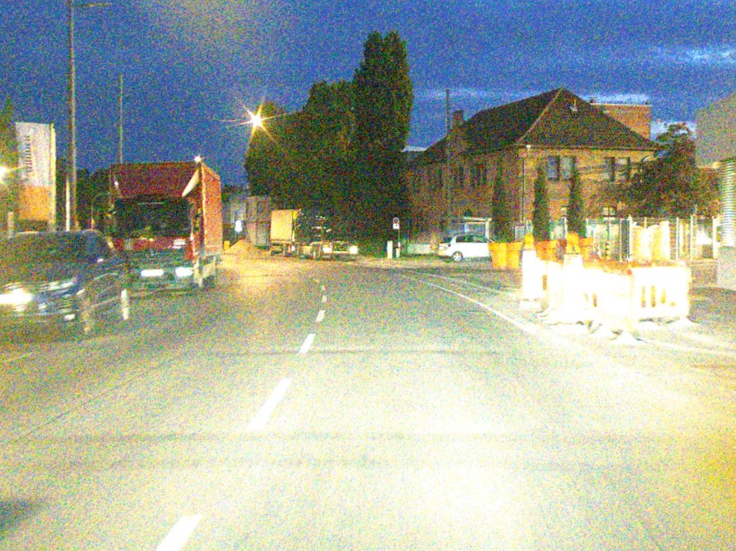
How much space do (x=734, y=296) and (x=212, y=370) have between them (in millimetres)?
17174

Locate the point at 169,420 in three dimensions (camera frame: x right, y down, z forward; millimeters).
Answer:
(-1680, 1177, 9710)

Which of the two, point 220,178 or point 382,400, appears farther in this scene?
point 220,178

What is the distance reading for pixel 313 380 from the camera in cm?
1207

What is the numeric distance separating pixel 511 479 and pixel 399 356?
749cm

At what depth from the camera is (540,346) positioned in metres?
16.1

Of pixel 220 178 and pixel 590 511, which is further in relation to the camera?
pixel 220 178

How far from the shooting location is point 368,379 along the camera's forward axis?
1213 centimetres

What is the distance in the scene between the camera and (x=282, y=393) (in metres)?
11.1

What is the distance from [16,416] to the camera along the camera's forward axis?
10.3 metres

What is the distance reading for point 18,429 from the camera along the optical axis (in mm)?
9528

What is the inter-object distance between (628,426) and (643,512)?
2720mm

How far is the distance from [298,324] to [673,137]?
5211 centimetres

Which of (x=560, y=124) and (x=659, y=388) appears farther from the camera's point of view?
(x=560, y=124)

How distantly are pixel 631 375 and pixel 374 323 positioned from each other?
7861mm

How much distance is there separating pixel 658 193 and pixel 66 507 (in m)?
64.0

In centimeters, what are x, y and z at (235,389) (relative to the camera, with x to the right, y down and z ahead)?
(-134, 110, 1155)

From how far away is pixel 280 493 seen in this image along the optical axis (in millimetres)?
6865

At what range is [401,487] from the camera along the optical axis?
6.96 metres

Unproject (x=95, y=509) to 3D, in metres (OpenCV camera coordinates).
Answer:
(-1.56, 1.29, 6.61)

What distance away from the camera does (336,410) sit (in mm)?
10019

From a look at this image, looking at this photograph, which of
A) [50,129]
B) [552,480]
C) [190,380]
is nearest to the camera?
[552,480]

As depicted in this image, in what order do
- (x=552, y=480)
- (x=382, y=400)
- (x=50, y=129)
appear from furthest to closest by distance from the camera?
(x=50, y=129) → (x=382, y=400) → (x=552, y=480)
